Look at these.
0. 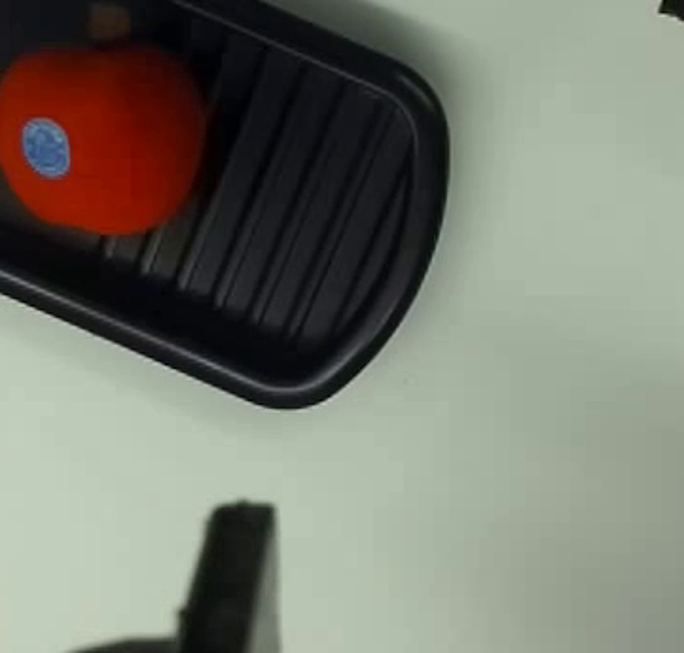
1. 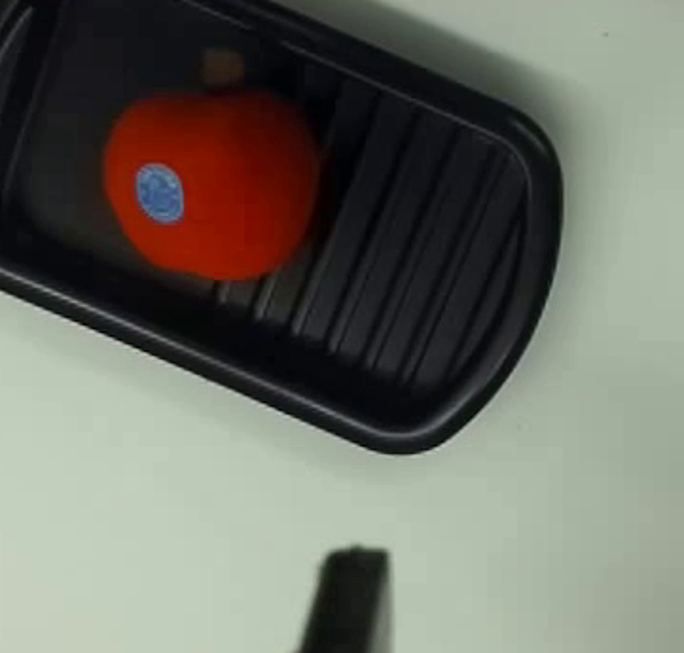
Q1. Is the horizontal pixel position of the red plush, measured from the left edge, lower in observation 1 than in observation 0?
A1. No.

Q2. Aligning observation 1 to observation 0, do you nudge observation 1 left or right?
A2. Left.

